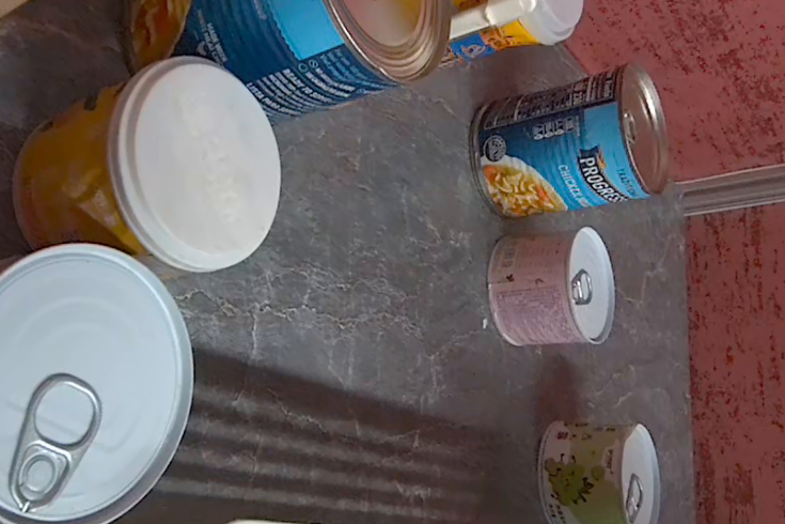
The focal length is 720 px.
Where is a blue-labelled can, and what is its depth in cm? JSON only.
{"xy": [572, 149], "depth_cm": 47.2}
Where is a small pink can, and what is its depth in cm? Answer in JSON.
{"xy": [551, 273], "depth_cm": 48.4}
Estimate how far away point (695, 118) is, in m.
0.828
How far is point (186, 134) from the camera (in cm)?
23.2
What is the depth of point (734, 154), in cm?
88.7
